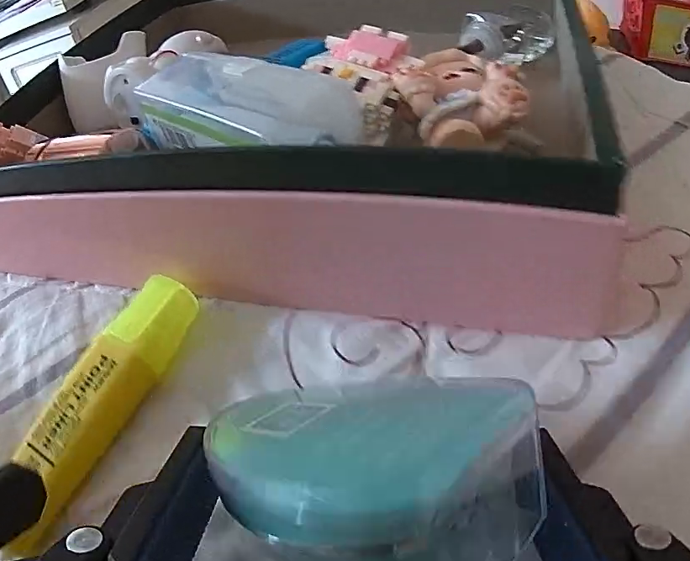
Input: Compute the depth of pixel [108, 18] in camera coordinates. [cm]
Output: Approximately 95.0 centimetres.
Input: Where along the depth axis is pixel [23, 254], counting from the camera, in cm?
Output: Approximately 19.3 centimetres.
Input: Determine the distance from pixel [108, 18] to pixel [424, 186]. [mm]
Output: Approximately 1136 millimetres.
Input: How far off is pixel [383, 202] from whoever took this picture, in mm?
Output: Approximately 123 millimetres.
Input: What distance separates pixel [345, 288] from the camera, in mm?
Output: Approximately 151 millimetres.
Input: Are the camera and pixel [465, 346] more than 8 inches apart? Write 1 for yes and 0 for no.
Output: 0
